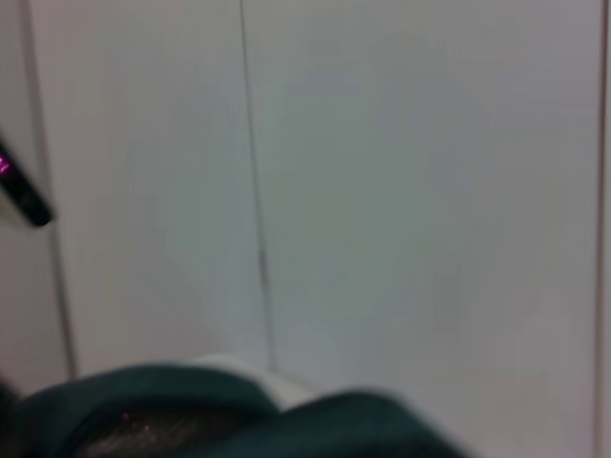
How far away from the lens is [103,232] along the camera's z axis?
95.8 centimetres

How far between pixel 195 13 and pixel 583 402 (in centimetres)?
54.5

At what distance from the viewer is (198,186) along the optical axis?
73.4 cm

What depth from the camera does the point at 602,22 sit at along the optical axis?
363mm

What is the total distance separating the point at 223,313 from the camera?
2.389 feet

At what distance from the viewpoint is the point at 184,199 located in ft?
2.50

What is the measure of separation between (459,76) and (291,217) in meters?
0.22

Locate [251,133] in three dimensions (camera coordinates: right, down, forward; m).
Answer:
(-0.055, -0.097, 0.642)

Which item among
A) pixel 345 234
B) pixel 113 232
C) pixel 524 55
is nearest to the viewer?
pixel 524 55

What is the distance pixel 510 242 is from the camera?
42.5 cm

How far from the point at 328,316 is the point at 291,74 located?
227 mm

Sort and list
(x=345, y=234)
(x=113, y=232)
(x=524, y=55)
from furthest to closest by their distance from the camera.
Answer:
(x=113, y=232) > (x=345, y=234) > (x=524, y=55)

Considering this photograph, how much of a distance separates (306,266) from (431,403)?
0.17 m

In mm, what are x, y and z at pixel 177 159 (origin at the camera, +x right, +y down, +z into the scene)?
(-155, -84, 764)

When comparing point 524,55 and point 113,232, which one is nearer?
point 524,55

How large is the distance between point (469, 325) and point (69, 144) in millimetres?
778

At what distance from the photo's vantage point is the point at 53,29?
101.9 cm

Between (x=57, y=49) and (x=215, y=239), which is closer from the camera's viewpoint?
(x=215, y=239)

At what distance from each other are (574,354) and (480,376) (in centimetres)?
7.7

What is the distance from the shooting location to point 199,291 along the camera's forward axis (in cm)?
76.4

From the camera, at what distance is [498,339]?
1.457 ft

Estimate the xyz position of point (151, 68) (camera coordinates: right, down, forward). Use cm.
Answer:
(-19.2, -20.0, 78.9)

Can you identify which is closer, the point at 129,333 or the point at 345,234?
the point at 345,234
